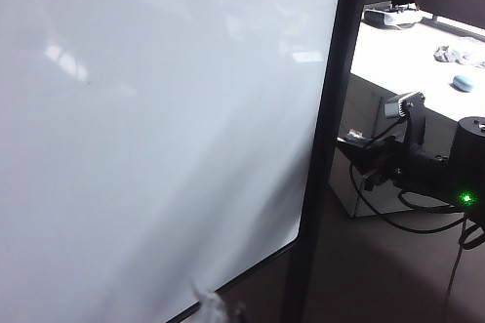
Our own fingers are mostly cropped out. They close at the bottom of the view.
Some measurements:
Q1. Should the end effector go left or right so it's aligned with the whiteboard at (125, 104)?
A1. left

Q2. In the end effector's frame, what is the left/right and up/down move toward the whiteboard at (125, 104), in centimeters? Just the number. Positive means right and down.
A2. [-12.3, 8.1]

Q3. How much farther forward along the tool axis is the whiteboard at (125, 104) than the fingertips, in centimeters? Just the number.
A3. 29.8

